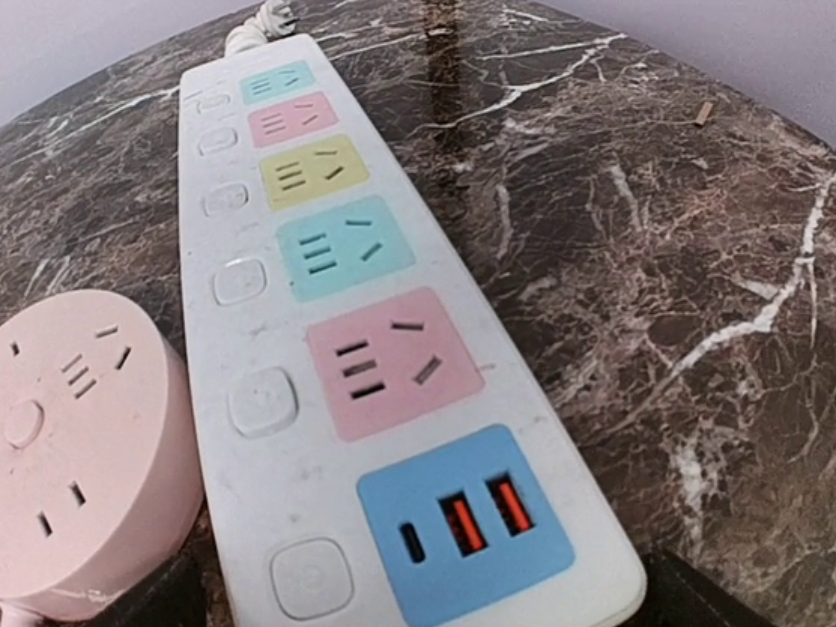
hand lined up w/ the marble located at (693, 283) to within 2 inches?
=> no
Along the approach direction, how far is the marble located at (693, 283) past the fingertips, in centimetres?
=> 9.0 centimetres
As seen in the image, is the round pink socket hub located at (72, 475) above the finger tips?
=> yes
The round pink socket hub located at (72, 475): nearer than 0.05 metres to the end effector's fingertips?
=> no
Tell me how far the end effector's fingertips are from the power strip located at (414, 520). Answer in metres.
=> 0.015 metres
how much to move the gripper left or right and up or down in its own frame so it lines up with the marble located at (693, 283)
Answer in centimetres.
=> 9.5 centimetres to the right and 3.2 centimetres up
